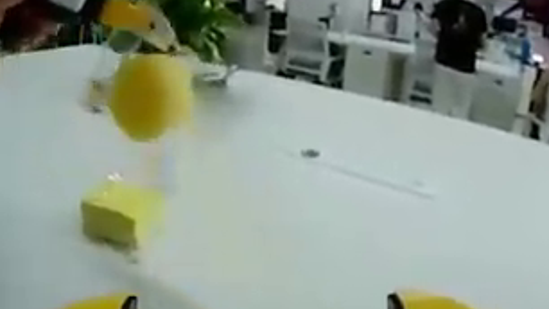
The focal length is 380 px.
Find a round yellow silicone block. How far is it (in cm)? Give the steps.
Pixel: (153, 97)
Edges: (150, 54), (150, 139)
Apparent size = 139 - 54 = 85 px
Actual size ≈ 7.2 cm
Depth = focal length · actual size / apparent size = 380 · 7.2 / 85 = 32.2 cm
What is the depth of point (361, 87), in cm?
332.5
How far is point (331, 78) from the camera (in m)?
3.549
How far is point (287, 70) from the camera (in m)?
3.774
